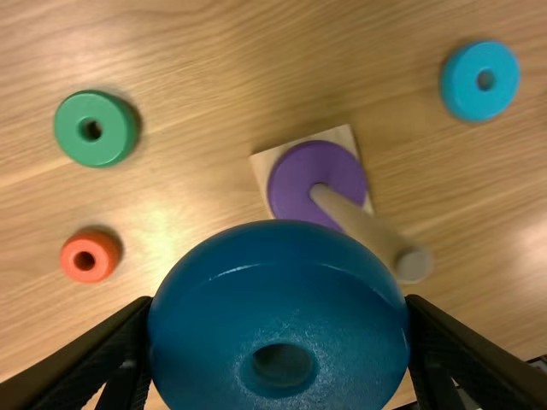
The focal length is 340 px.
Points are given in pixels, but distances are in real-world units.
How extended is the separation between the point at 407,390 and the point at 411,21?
1.156 feet

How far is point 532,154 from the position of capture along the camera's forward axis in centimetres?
30.4

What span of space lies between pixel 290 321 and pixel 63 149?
0.247 meters

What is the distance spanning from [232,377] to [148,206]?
0.227 metres

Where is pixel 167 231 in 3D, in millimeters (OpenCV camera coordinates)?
(-93, 24, 288)

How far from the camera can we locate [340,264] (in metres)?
0.074

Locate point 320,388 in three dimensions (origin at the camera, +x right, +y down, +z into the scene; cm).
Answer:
(1.1, 4.6, 8.3)

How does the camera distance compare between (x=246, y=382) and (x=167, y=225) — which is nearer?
(x=246, y=382)

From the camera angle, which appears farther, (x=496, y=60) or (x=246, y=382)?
(x=496, y=60)

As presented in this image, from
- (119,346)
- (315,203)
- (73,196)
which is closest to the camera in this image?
(119,346)

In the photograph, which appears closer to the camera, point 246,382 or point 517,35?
point 246,382

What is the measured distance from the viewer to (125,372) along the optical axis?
0.063m

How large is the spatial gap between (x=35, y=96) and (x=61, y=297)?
0.169 metres

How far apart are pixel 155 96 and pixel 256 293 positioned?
0.775 ft

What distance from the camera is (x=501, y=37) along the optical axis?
0.918 feet

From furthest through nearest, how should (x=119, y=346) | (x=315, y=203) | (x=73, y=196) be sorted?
1. (x=73, y=196)
2. (x=315, y=203)
3. (x=119, y=346)

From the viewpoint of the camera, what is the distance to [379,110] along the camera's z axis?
0.283 m

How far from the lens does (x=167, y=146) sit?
273 mm

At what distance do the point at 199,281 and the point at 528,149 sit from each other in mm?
345

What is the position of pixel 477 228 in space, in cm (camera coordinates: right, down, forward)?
(19.1, 2.4, 31.5)

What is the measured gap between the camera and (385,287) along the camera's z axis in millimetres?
78

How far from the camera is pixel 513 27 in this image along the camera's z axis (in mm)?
279

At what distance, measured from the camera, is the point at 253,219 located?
0.293 metres
